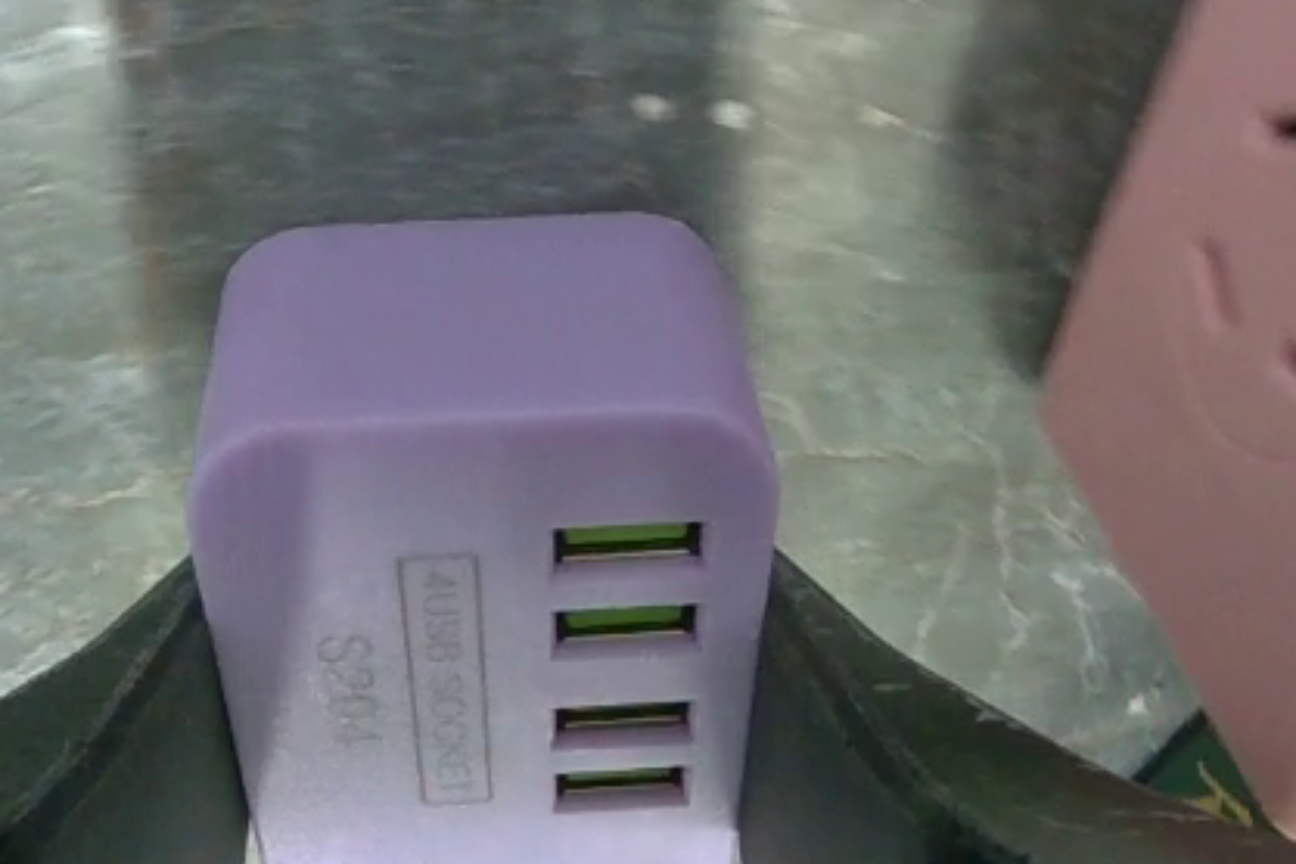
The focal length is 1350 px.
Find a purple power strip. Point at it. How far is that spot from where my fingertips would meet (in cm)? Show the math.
Where the fingertips would meet: pixel (494, 573), depth ≈ 14.9 cm
Purple power strip: pixel (486, 455), depth ≈ 10.5 cm
Ahead = object depth - fingertip depth = 10.5 - 14.9 = -4.4 cm
Right of the fingertips ≈ 0.0 cm
Down from the fingertips ≈ -1.5 cm
Distance = √(ahead² + right² + down²) = √((-4.4)² + 0.0² + (-1.5)²) = 4.6 cm
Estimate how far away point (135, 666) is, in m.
0.10
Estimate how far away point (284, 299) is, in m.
0.12
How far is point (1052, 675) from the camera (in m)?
0.17
